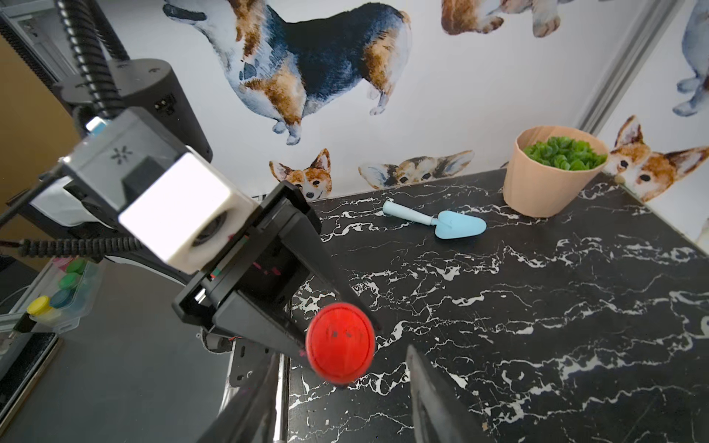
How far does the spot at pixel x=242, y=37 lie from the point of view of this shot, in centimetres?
~41.4 cm
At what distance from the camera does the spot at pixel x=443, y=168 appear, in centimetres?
~64.2 cm
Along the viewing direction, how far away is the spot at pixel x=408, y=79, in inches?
~19.0 in
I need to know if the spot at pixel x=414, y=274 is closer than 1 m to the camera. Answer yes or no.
Yes
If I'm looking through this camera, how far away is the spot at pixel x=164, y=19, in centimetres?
~38.9 cm
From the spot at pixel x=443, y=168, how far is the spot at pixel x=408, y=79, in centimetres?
~24.3 cm
